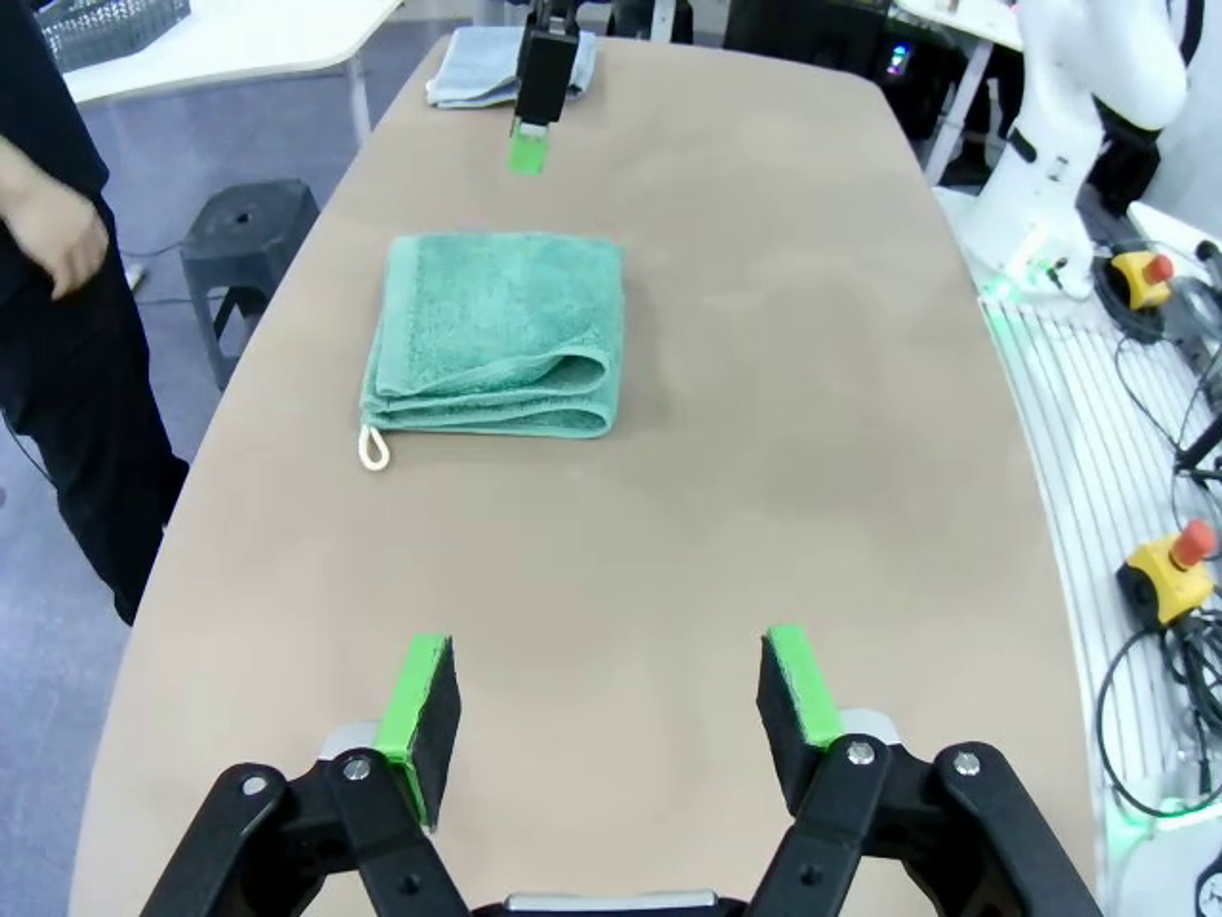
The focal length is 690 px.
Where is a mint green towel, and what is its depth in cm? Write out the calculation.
Position in the image: (499, 339)
Opposite edges: (371, 351), (621, 351)
Span in pixels = 621 - 371 = 250 px
Real span ≈ 17.2 cm
Depth = focal length × real span / span in pixels = 690 × 17.2 / 250 = 47.5 cm
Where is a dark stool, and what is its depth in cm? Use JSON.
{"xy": [243, 239], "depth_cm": 123.4}
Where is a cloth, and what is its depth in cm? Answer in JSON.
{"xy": [478, 77], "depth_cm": 68.8}
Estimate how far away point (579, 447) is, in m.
0.439
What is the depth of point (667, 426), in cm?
45.2
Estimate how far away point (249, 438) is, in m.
0.426
